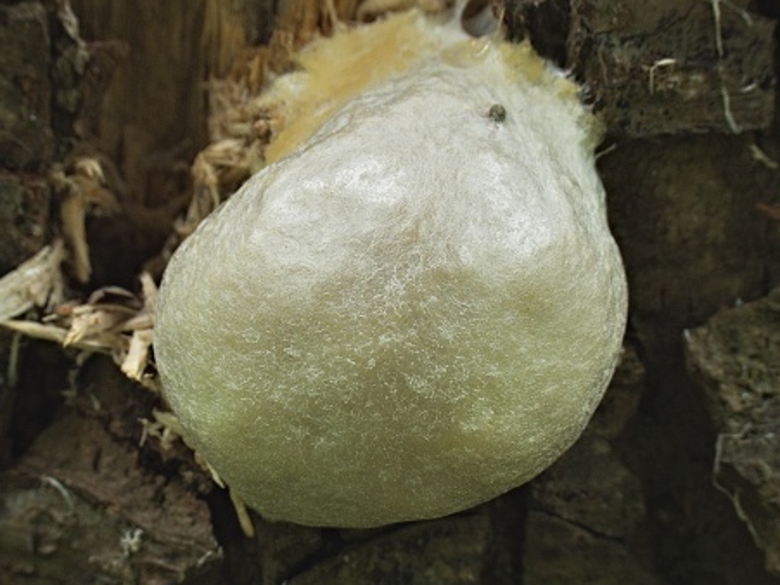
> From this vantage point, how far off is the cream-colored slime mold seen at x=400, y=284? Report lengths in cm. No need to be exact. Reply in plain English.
Estimated at 15 cm.
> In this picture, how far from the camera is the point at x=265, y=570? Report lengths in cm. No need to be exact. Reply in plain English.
Roughly 18 cm.
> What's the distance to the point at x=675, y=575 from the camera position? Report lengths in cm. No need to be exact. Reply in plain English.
I'd say 19 cm.
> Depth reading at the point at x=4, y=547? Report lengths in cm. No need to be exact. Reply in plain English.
It's about 19 cm away.
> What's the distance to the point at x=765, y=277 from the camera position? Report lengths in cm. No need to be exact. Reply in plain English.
18 cm, roughly.
